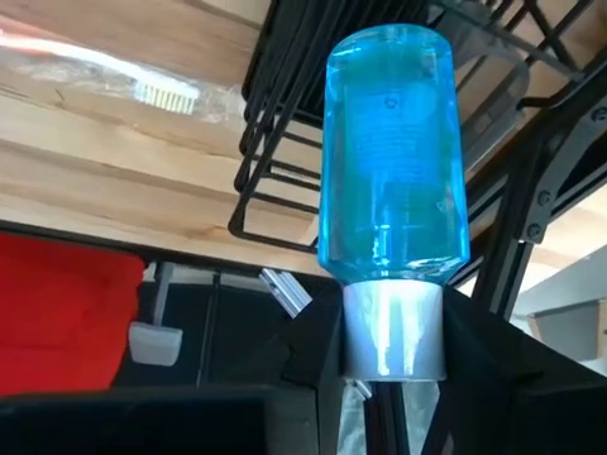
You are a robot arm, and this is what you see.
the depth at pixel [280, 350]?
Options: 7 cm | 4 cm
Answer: 7 cm
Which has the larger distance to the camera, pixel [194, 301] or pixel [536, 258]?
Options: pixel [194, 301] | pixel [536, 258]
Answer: pixel [194, 301]
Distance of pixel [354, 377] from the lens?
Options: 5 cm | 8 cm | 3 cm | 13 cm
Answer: 8 cm
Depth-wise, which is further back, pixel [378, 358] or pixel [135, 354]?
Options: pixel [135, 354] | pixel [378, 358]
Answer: pixel [135, 354]
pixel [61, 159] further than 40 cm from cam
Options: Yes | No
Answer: No
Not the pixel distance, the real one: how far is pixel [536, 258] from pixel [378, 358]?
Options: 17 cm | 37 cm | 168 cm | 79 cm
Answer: 37 cm
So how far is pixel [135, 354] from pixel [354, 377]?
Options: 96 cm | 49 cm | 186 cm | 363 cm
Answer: 96 cm
